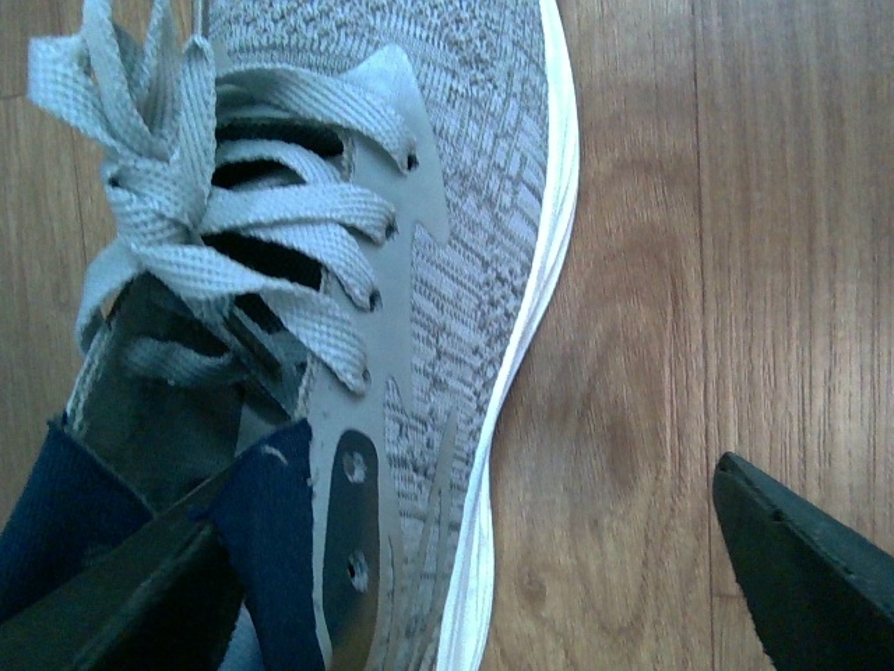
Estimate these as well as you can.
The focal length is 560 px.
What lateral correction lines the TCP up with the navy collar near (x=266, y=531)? Left: 3 centimeters
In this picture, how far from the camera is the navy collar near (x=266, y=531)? Approx. 7 centimeters
